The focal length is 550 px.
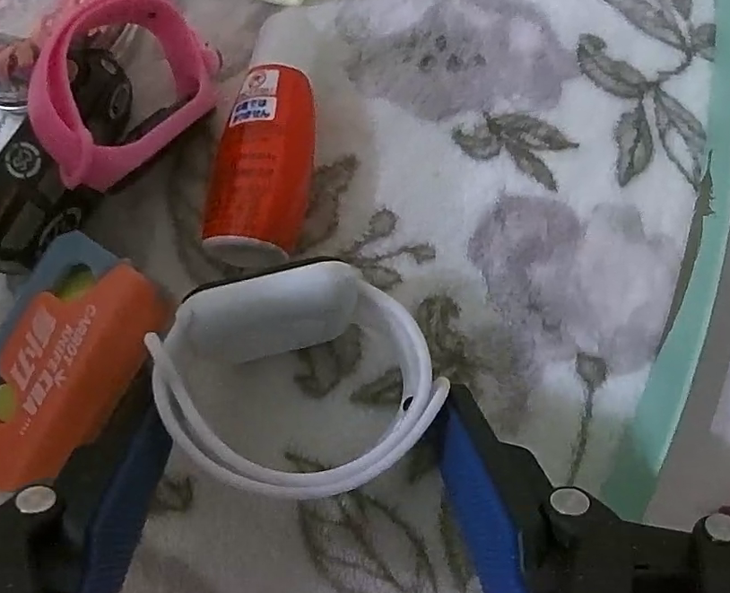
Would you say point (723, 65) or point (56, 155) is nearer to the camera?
point (56, 155)

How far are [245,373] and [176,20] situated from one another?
106 mm

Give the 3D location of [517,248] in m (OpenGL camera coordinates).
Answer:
(0.041, 0.012, -0.143)

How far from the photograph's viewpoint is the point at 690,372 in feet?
0.338

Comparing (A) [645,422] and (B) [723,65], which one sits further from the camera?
(B) [723,65]

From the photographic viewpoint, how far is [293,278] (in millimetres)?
116

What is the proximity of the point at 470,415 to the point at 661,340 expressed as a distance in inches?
2.64

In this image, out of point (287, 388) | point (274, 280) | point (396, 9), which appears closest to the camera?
point (274, 280)

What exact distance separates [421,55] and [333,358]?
0.312ft

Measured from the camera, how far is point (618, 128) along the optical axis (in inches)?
5.92

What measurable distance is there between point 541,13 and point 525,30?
1.1cm

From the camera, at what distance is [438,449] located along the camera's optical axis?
0.382 feet

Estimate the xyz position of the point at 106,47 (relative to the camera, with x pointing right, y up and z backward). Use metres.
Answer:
(-0.076, 0.074, -0.139)

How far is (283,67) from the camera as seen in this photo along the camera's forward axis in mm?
139

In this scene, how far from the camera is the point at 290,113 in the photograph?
13.4cm

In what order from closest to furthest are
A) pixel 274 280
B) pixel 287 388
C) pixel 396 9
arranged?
pixel 274 280 < pixel 287 388 < pixel 396 9

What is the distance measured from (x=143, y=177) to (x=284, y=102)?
0.050m

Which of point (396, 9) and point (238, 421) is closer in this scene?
point (238, 421)

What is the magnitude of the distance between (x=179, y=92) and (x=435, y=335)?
0.344 ft

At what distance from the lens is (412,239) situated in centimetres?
14.5

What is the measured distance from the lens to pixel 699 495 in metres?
0.123

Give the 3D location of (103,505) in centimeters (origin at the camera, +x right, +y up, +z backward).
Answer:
(-3.9, -3.3, -7.4)

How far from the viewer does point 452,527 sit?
12.7 centimetres
